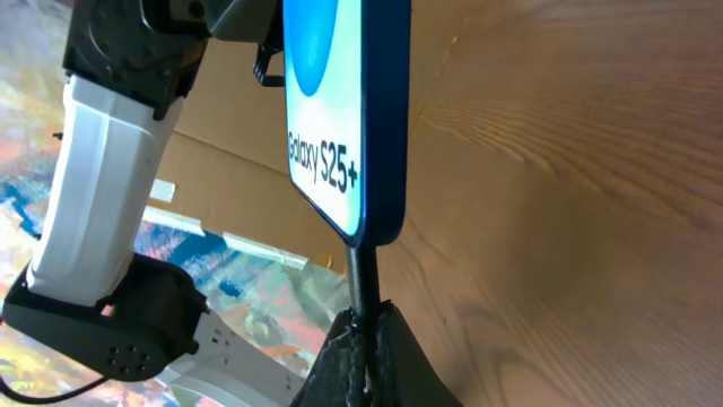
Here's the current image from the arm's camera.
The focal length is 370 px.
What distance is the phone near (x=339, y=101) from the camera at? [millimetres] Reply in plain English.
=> From the lens, the phone near (x=339, y=101) is about 65 millimetres away.
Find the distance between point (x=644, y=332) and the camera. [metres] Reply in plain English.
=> Point (x=644, y=332) appears at a camera distance of 0.29 metres.
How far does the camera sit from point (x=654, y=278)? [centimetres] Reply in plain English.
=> In this image, the depth of point (x=654, y=278) is roughly 30 centimetres.
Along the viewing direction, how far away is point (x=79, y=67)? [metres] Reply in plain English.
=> In camera coordinates, point (x=79, y=67) has a depth of 0.21 metres.
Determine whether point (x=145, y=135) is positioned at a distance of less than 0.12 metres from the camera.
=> No
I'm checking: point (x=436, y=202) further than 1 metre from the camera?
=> No
